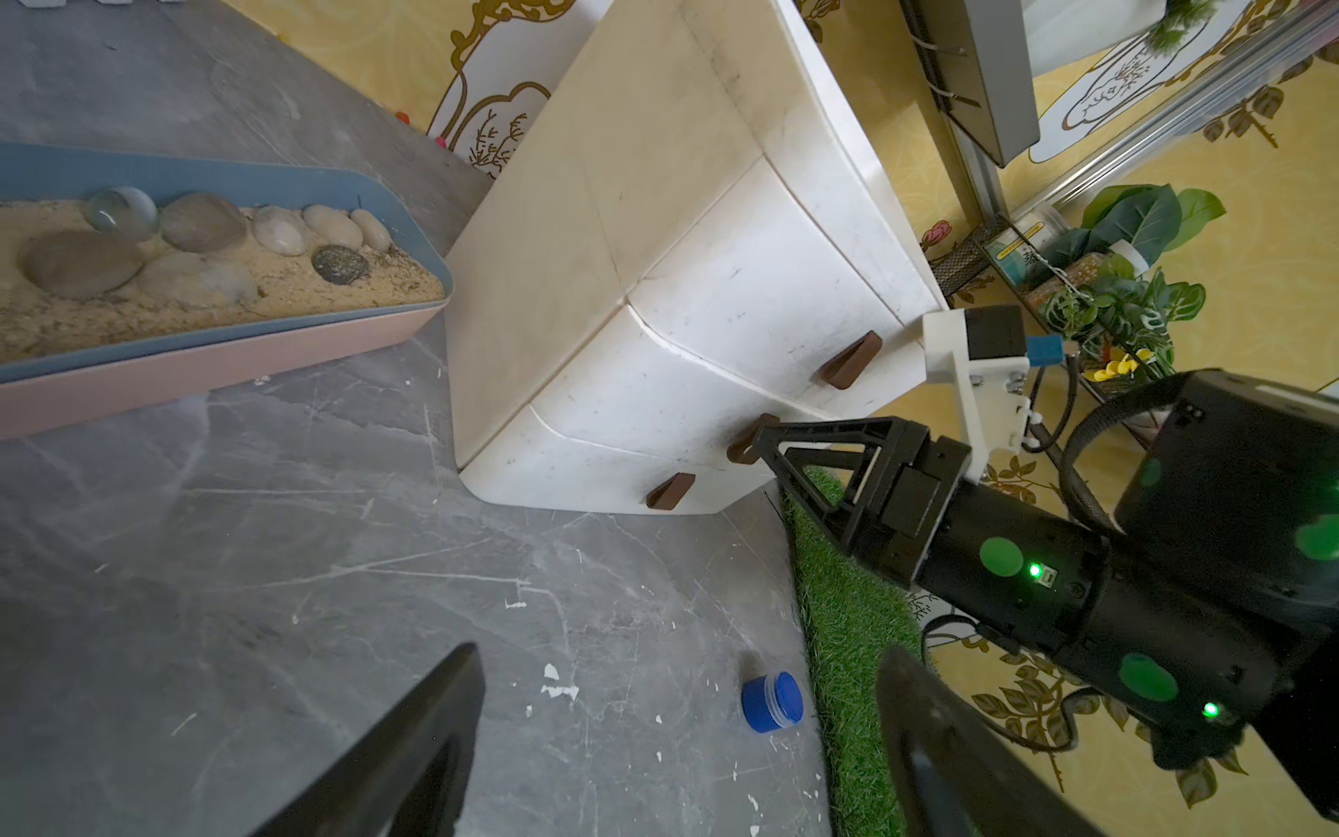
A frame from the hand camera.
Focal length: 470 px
### Any idea how wide the blue paint can located at (774, 702) is?
4.5 cm

### Report the depth value at the blue paint can located at (774, 702).
33.6 cm

